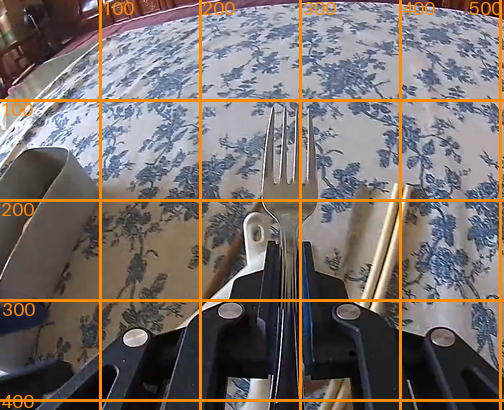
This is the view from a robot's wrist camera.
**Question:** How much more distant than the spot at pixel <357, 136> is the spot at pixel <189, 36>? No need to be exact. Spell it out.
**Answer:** Two hundred fifty-four millimetres.

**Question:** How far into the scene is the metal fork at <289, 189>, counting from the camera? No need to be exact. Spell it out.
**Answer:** One hundred forty-five millimetres.

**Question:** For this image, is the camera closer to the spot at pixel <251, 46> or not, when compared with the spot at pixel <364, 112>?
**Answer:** No.

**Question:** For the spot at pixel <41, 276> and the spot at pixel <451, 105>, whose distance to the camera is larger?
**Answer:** The spot at pixel <451, 105>.

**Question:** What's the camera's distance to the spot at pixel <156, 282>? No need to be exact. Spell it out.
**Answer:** Two hundred one millimetres.

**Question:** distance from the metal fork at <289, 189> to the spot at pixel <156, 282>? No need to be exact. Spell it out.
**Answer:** One hundred nineteen millimetres.

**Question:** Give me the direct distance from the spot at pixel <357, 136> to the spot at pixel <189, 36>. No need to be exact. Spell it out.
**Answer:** Four hundred sixteen millimetres.

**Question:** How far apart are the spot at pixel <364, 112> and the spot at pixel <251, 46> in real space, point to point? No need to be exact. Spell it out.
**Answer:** Two hundred twenty-seven millimetres.

